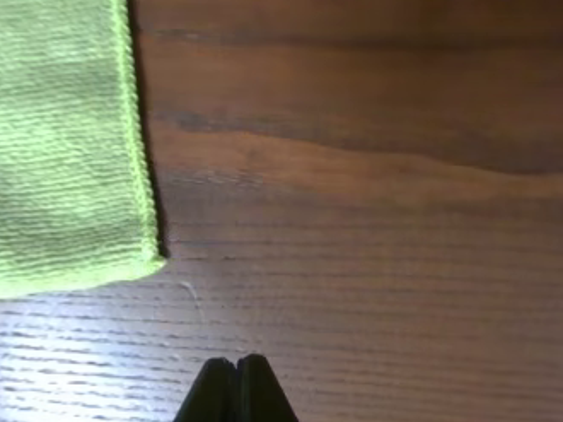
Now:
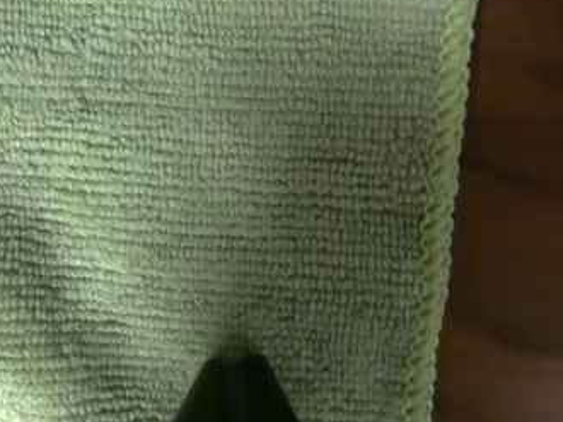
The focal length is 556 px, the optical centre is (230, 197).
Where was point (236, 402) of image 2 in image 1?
on the gripper
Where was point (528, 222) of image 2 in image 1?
[181, 57]
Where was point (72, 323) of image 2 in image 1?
out of view
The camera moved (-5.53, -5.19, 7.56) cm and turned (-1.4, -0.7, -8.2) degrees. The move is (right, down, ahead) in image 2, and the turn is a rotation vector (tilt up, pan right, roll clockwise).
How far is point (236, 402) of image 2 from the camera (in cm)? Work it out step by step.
Match in image 1: it moves with the camera, so can't triangulate
Depth ≈ 7.7 cm
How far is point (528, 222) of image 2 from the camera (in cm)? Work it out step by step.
Match in image 1: (181, 57)
Lens distortion: small
Corrected for the turn = (181, 57) rotated by (1.4, 0.7, 8.2) degrees = (209, 37)
Parallax in x = 209 − 528 = -319 px
Pixels from centre = 209 − 230 = -21 px
Depth = (focal length × move right − pixels from centre × move ahead) ÷ parallax = (556 × (-5.53) − (-21) × 7.56) ÷ (-319) = (-3074.68 − (-158.76)) ÷ (-319) = -2915.92 ÷ (-319) = 9.1 cm
